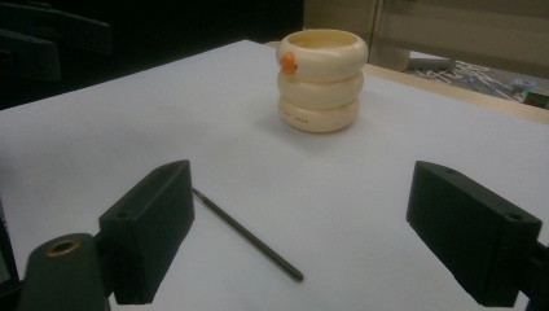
What's the distance between the stick at (250, 236) and the spot at (179, 132)? Tell me briefly. Answer: Around 19.1cm.
Straight-line distance, the spot at (316, 184) to the spot at (235, 23)? Answer in a sentence. Answer: I'd say 95.2cm.
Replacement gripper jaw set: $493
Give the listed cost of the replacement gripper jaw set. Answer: The replacement gripper jaw set costs $493.
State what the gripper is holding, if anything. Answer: Nothing; the jaws are open.
Tell me the distance from the camera to the stick at (250, 236). Tell me briefly. Answer: Around 22.7cm.
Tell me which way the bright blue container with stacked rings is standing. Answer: The container with stacked rings is cream-colored, not bright blue, and it is standing upright.
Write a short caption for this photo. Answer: Open gripper facing a tabletop with a cream cup and a dark rod
For the spot at (179, 132) and the spot at (275, 245), which is farther from the camera? Tell me briefly. Answer: The spot at (179, 132), by depth.
